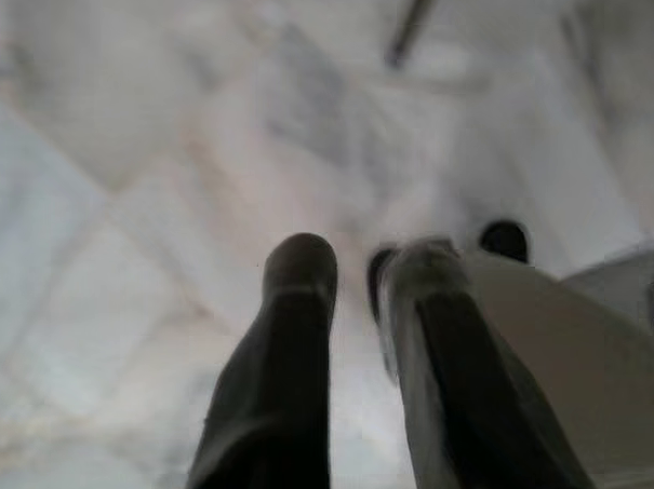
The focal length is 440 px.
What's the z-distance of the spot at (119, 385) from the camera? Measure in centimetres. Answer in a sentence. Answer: The camera is separated from the spot at (119, 385) by 60.7 centimetres.
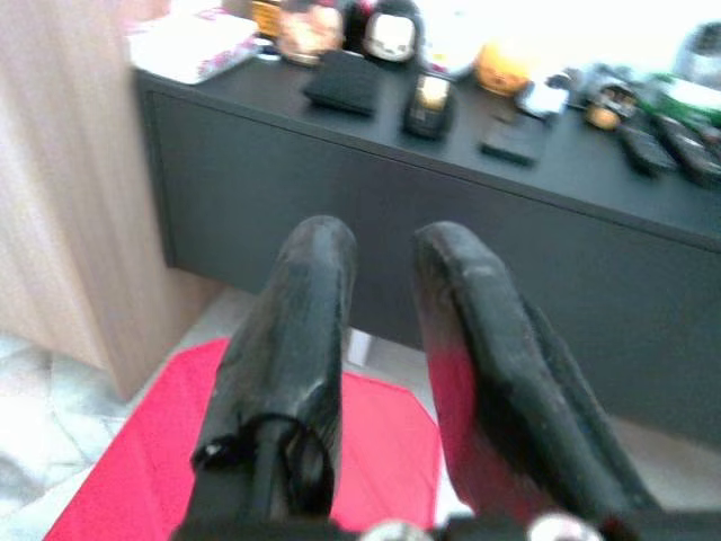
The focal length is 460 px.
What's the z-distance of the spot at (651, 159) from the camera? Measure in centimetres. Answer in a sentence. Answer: The camera is separated from the spot at (651, 159) by 59.3 centimetres.
